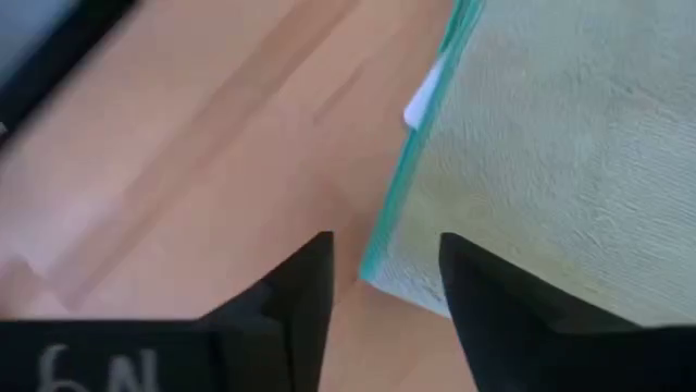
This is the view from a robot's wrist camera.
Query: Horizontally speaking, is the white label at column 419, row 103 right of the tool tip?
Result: yes
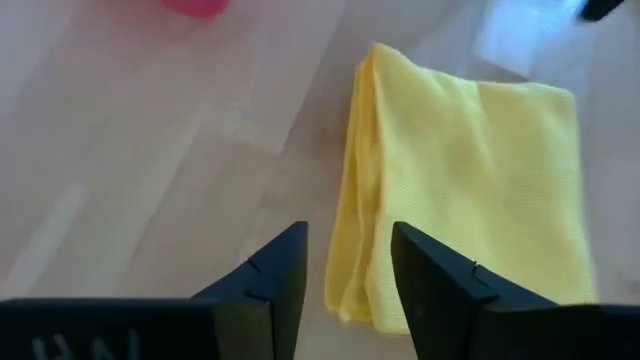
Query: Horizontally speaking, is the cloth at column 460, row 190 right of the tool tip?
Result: yes
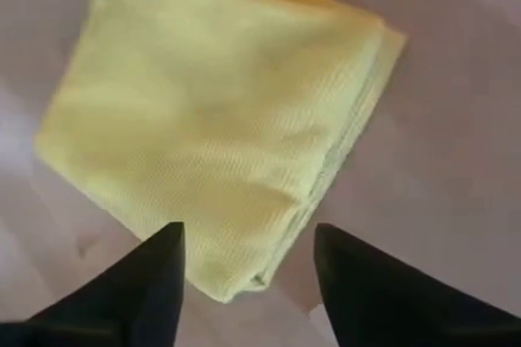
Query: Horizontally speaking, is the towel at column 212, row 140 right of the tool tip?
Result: no
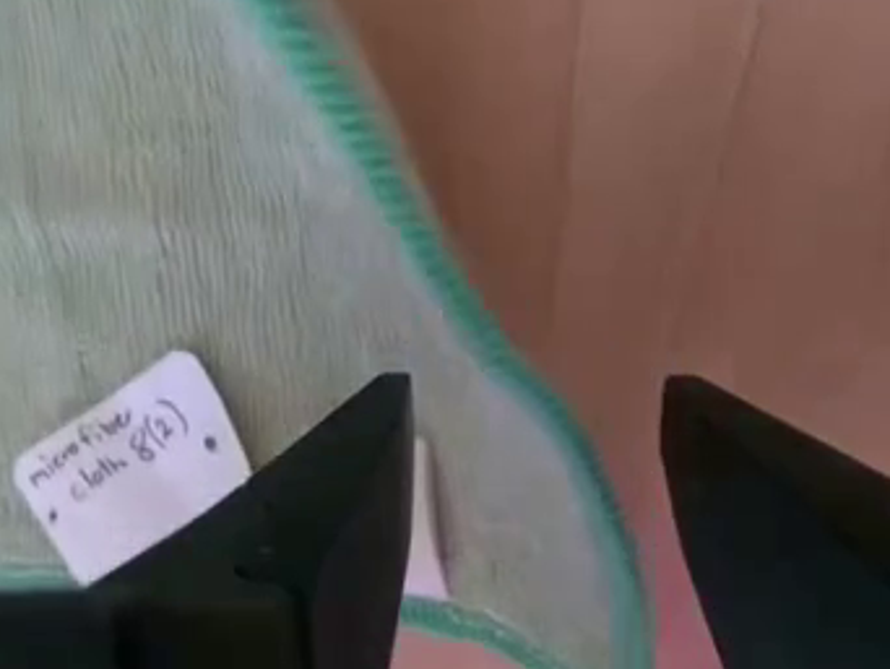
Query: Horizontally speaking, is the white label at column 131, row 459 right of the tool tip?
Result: no
